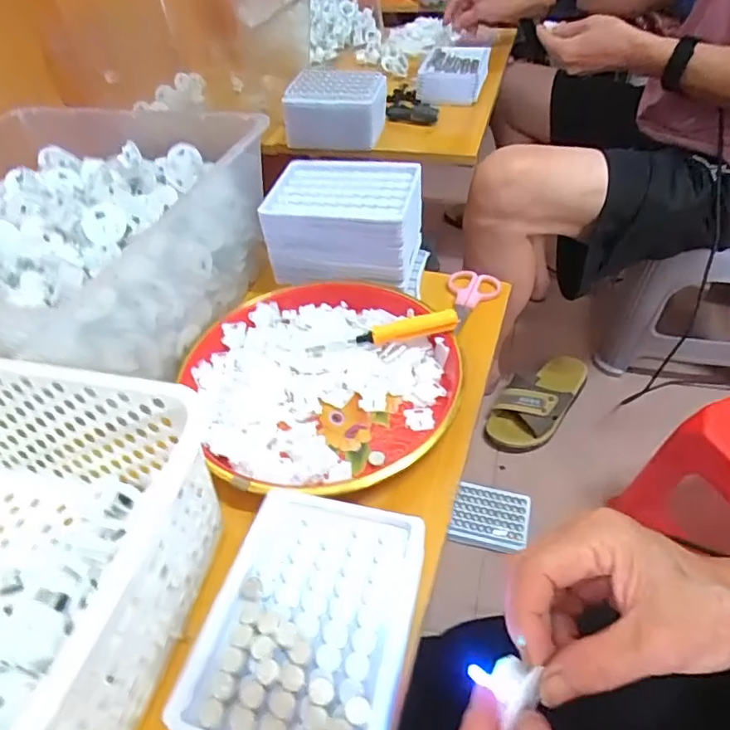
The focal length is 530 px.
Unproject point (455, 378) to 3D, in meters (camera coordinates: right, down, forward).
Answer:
(0.072, 0.011, 0.421)

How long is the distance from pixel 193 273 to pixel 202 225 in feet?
0.149

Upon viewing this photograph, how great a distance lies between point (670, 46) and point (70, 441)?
0.834 metres

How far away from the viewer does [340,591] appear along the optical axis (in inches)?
11.25

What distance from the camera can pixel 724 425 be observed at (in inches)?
25.20

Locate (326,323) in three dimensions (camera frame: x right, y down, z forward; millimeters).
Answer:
(-35, -38, 475)

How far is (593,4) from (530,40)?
12.7 centimetres

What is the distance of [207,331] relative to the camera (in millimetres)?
458

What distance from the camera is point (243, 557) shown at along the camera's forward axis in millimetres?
299

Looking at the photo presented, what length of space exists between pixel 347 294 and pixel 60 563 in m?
0.303

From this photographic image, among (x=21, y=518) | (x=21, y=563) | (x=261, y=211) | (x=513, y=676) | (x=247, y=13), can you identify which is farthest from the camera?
(x=247, y=13)

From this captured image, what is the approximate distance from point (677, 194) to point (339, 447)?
64.7 cm

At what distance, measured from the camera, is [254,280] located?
54.0 centimetres

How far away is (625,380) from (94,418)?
101.4 centimetres

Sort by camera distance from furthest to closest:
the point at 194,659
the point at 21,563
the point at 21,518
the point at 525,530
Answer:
the point at 525,530 → the point at 21,518 → the point at 21,563 → the point at 194,659

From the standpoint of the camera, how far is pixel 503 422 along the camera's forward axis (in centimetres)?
97.9

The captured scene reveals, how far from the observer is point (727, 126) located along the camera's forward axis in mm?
724

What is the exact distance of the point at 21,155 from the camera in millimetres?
561

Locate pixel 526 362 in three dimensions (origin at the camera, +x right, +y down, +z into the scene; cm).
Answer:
(35.5, -0.6, 116.5)

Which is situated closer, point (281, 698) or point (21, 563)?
point (281, 698)

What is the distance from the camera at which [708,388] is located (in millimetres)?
1014

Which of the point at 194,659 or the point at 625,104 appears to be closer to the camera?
the point at 194,659
